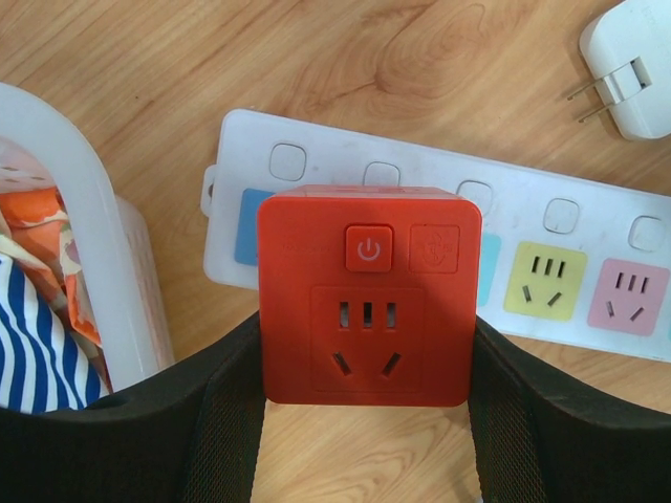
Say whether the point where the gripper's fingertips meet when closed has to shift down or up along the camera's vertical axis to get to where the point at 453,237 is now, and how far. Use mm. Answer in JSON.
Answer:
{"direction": "up", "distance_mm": 24}

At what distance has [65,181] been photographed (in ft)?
0.42

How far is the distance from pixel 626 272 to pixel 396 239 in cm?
14.8

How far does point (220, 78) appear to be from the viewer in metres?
0.22

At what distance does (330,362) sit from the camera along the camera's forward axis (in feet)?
0.40

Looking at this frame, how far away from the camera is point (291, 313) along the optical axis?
12.1 centimetres

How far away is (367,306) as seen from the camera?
0.12m

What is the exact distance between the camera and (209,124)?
22.8 cm

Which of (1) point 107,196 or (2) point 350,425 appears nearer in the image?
(1) point 107,196

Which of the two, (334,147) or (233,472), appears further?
(334,147)

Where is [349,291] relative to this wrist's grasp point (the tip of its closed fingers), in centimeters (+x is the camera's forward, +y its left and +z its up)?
(-3.0, 0.8, 0.9)

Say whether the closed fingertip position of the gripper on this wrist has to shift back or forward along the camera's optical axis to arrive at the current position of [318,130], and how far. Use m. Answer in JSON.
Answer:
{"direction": "forward", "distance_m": 0.048}

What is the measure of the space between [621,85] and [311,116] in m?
0.15

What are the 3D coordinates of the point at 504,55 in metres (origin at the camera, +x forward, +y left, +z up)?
(0.216, -0.083, 0.096)

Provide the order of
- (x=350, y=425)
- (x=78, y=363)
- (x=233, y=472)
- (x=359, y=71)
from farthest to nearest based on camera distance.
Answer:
(x=350, y=425) → (x=359, y=71) → (x=78, y=363) → (x=233, y=472)

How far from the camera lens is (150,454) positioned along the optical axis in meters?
0.06

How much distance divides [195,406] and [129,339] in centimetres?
7.1

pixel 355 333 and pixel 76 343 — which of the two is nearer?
pixel 355 333

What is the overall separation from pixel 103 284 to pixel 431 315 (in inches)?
3.65

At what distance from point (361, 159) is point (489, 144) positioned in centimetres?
7.2

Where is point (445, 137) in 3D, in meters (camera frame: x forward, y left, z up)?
(0.224, -0.055, 0.057)

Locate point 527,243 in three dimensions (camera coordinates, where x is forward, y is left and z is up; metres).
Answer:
(0.200, -0.088, 0.004)

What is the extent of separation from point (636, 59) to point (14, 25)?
11.53 inches

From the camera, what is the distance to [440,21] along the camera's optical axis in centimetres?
21.5

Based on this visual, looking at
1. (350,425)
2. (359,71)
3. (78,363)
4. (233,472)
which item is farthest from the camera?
(350,425)

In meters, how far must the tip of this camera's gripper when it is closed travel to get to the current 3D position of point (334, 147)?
0.08

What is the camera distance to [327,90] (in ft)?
0.73
